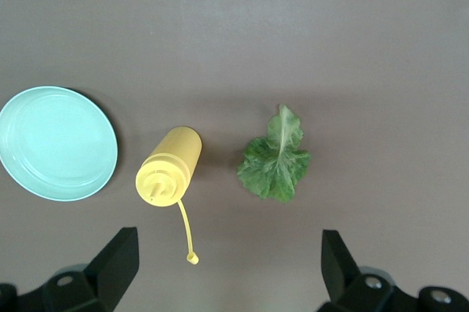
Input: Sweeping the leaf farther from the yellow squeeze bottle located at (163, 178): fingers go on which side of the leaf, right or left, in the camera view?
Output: left
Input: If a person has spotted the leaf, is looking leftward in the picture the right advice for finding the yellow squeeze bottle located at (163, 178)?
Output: yes
